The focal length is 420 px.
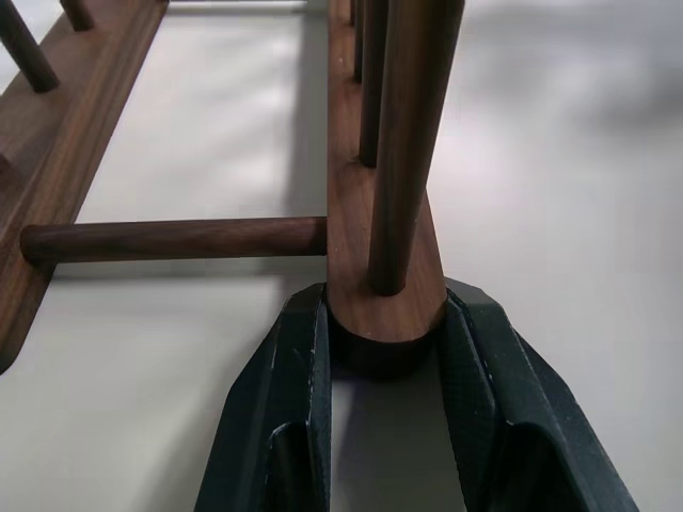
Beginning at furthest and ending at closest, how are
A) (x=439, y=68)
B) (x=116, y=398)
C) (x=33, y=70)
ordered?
(x=33, y=70)
(x=116, y=398)
(x=439, y=68)

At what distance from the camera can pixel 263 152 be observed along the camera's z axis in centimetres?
14.1

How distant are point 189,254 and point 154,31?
0.138 meters

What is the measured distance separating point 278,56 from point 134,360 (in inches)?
5.49

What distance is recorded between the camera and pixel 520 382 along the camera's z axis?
6.2 cm

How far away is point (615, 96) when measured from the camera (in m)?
0.165

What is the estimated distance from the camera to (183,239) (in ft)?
0.325

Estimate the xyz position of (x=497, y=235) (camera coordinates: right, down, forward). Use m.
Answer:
(0.045, -0.006, 0.120)

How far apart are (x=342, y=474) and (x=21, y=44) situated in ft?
0.488

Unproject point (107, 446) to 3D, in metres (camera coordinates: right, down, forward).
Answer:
(-0.049, 0.040, 0.087)

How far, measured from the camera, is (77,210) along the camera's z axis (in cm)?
12.6

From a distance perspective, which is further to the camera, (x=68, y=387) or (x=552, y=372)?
(x=68, y=387)

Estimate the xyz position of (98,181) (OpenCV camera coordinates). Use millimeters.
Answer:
(-79, -25, 135)

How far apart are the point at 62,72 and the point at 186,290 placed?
0.094m

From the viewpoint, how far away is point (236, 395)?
6.4 centimetres

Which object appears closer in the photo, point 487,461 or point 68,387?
point 487,461

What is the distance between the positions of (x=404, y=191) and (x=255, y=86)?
4.89 inches

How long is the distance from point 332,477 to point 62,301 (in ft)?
0.269

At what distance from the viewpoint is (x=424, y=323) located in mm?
79

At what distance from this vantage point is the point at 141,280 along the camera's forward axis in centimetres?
11.2

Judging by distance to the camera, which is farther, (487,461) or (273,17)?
(273,17)

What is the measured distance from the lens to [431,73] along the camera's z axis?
0.177 feet

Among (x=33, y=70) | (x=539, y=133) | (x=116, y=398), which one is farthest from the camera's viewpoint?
(x=539, y=133)
